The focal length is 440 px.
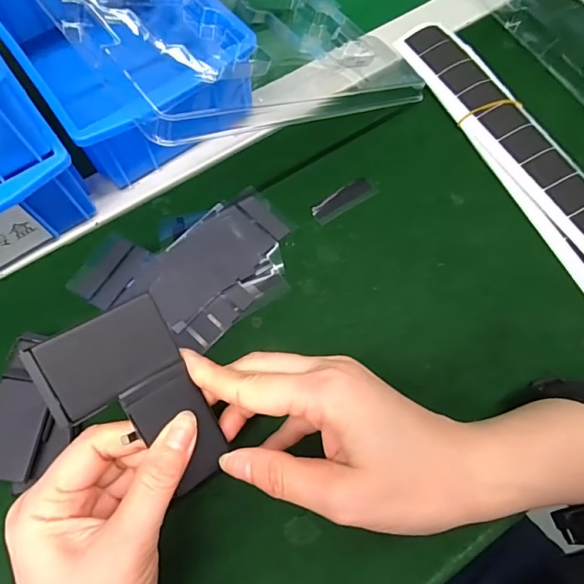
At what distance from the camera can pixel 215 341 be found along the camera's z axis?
280 mm

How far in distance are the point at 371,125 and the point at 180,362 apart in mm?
241

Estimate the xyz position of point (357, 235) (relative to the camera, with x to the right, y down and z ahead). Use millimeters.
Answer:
(46, -39, 307)

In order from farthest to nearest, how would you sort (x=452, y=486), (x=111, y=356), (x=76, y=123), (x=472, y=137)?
(x=472, y=137) > (x=76, y=123) > (x=111, y=356) > (x=452, y=486)

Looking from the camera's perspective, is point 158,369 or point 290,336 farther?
point 290,336

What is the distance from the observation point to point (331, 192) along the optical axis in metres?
0.323

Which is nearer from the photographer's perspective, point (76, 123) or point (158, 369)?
point (158, 369)

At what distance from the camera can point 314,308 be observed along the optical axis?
289mm

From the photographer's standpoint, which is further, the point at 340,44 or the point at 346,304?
the point at 340,44

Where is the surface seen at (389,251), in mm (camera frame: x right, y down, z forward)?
(67, -28, 302)

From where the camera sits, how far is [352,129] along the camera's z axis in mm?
343

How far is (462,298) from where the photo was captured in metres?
0.287

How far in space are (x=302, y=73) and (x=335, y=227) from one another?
0.461 ft

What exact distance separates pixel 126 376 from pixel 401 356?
0.161 meters

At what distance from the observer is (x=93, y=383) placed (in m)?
0.194

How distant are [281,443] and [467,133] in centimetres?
26.7

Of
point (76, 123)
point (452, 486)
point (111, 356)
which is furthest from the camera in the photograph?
point (76, 123)

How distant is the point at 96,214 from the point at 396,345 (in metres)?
0.226

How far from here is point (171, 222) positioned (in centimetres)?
31.3

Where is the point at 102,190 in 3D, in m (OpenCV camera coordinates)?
(-0.138, -0.074, 0.322)

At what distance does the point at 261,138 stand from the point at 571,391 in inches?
10.34

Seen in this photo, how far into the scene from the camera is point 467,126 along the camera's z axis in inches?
13.33

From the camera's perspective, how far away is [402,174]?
0.327m
